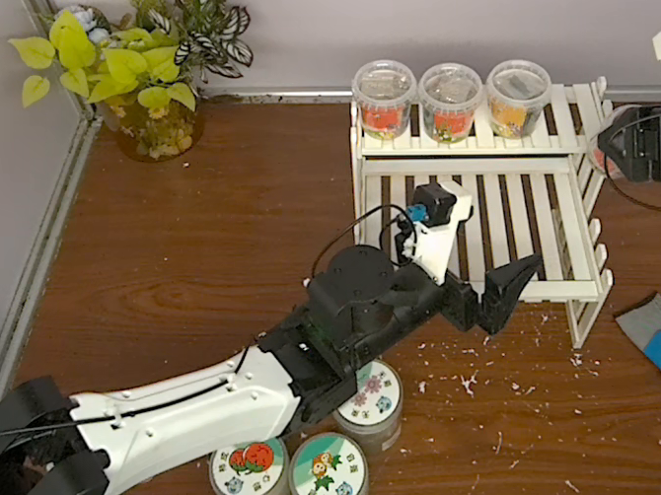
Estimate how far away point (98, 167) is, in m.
1.157
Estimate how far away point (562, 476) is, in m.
0.840
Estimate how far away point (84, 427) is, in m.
0.461
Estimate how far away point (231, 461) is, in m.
0.768
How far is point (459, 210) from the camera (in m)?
0.647
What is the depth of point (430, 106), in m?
0.753
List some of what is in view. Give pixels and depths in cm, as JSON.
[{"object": "clear container red seeds", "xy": [384, 89], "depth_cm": 77.1}, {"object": "green potted plant", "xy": [142, 58], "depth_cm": 97.5}, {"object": "jar with orange flower lid", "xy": [330, 473], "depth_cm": 76.1}]
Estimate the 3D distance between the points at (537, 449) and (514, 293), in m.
0.282
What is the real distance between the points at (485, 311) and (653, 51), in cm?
28.6
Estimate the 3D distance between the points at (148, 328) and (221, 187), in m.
0.249
